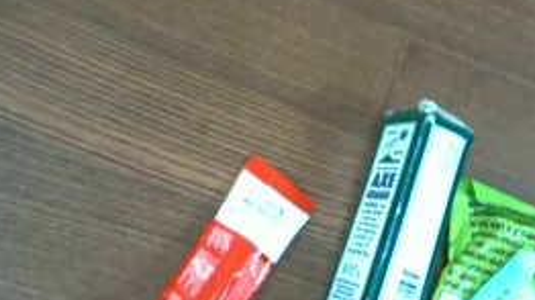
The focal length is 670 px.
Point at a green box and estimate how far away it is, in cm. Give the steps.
Pixel: (397, 245)
Endpoints: (355, 213), (445, 242)
Apparent size = √((445 − 355)² + (242 − 213)²) = 95 px
True size ≈ 3.6 cm
Distance = focal length × true size ÷ apparent size = 670 × 3.6 ÷ 95 = 25.4 cm
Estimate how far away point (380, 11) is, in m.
0.301
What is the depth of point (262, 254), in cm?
26.1
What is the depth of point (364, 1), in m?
0.300
